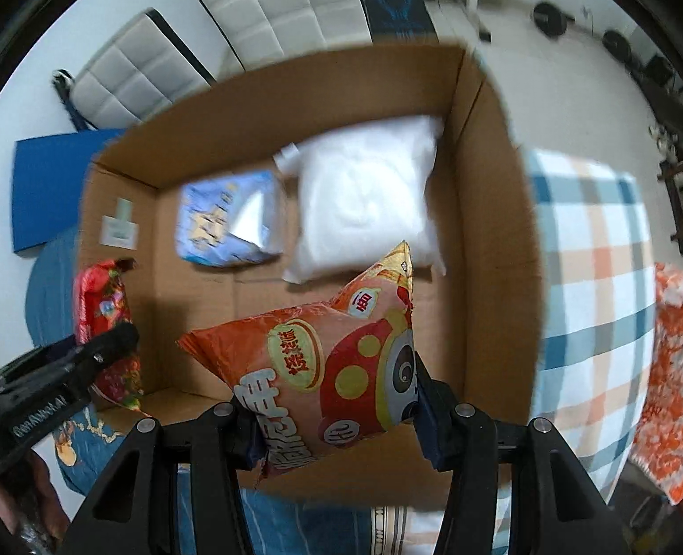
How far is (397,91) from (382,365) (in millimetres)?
165

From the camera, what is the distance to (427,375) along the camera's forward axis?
92 millimetres

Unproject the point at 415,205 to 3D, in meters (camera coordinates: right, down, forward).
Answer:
(0.042, -0.041, 0.147)

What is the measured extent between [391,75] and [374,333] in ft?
0.501

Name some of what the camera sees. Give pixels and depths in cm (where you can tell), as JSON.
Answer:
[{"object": "orange-and-white cloth", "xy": [673, 376]}, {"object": "white soft pack", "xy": [368, 203], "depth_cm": 15.0}, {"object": "orange snack bag", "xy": [327, 358], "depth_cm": 7.3}, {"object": "light blue packet", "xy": [230, 220], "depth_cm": 19.6}, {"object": "plaid cover", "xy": [598, 296]}]

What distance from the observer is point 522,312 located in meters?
0.099

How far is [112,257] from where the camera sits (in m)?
0.199

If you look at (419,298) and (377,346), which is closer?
(377,346)

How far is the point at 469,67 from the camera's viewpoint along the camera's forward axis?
3.99 inches

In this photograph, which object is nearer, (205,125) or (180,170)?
(205,125)

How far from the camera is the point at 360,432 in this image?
77 millimetres

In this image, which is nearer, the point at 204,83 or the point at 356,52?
the point at 356,52

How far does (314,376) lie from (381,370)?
0.020 meters

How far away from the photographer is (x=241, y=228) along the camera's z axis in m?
0.196

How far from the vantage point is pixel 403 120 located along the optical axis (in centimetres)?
16.3

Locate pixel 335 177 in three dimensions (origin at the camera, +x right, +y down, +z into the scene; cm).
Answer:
(-0.3, -5.9, 15.5)

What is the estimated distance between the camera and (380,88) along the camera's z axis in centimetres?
14.5

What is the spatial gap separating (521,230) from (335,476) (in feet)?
0.507
